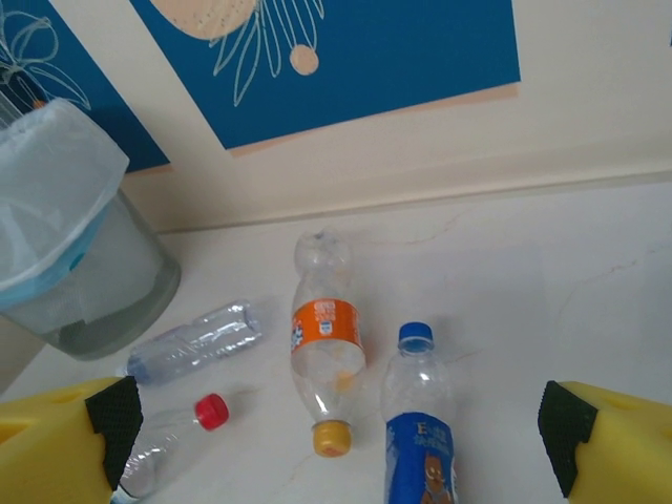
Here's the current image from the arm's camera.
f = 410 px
How far in the gripper's pointing direction does the blue-capped bottle at pixel (418, 408) lie beyond the fingertips (cm)?
14 centimetres

How far sideways must you move the gripper to be aligned with the blue-capped bottle at pixel (418, 408) (cm)?
right 6 centimetres

In this wrist-cam shot, is the orange-label bottle at pixel (322, 319) right of the fingers?
no

Tell me how much farther the gripper must advance to line up with the orange-label bottle at pixel (322, 319). Measure in cm.
24 centimetres

